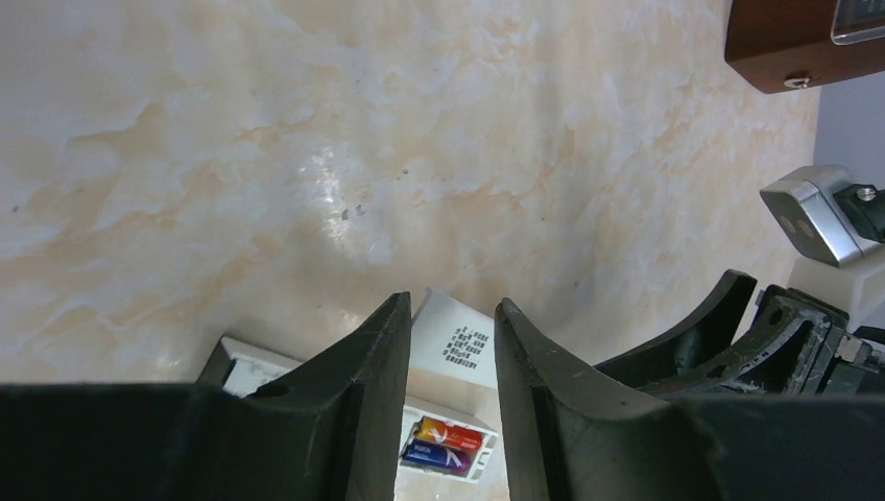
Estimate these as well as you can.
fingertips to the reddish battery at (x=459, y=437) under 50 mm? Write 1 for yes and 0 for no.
0
